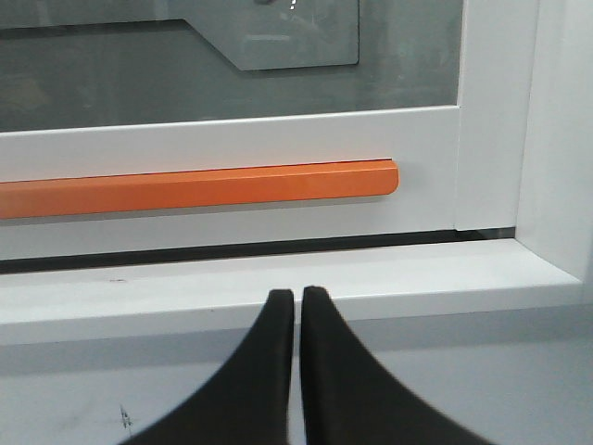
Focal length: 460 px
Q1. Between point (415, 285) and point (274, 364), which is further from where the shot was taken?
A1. Point (415, 285).

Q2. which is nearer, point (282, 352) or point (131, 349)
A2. Point (282, 352).

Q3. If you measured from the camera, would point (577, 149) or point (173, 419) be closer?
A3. Point (173, 419).

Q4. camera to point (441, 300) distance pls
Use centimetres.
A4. 34.4 cm.

